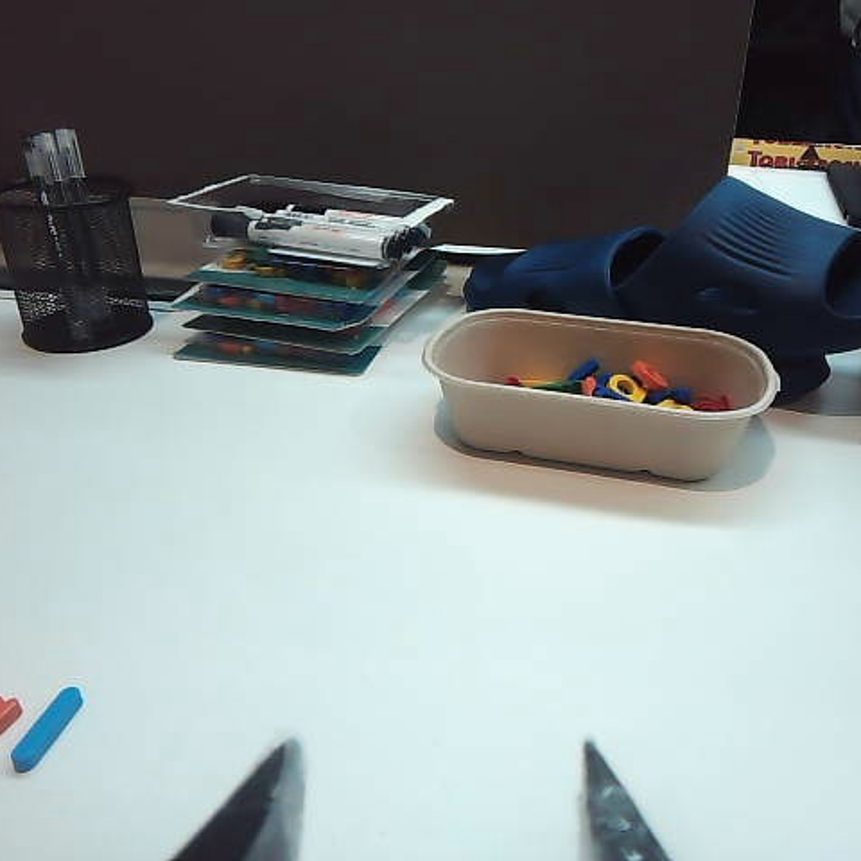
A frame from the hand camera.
<question>what's the forward distance to the bar from the fingertips along the tool axis</question>
<answer>11.7 cm</answer>
<question>Tell me whether the bar is left or right of the end effector.</question>
<answer>left</answer>
